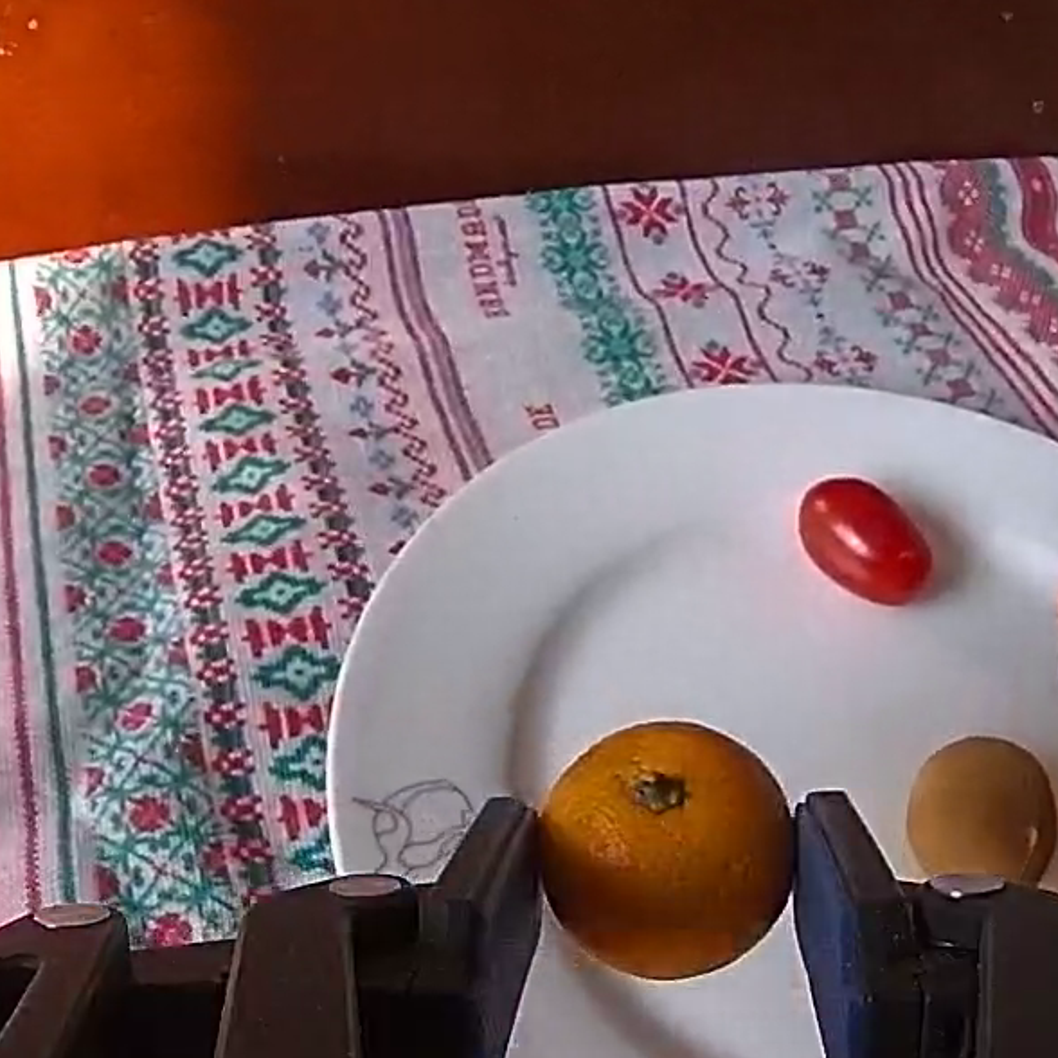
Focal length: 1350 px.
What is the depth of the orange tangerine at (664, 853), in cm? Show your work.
Physical size ≈ 2.8 cm
Edges: (664, 722), (664, 981)
Size in pixels = 981 - 722 = 259 px
Distance from the camera = focal length * physical size / size in pixels = 1350 * 2.8 / 259 = 14.6 cm
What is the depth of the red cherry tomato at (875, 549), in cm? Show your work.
Physical size ≈ 3.1 cm
Edges: (804, 495), (927, 589)
Size in pixels = sqrt((927 - 804)^2 + (589 - 495)^2) = 155 px
Distance from the camera = focal length * physical size / size in pixels = 1350 * 3.1 / 155 = 27.0 cm
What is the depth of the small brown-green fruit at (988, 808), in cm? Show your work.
Physical size ≈ 2.5 cm
Edges: (907, 804), (1056, 813)
Size in pixels = sqrt((1056 - 907)^2 + (813 - 804)^2) = 149 px
Distance from the camera = focal length * physical size / size in pixels = 1350 * 2.5 / 149 = 22.7 cm
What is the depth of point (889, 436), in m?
0.302
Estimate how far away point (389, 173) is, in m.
0.342
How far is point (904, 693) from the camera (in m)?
0.258
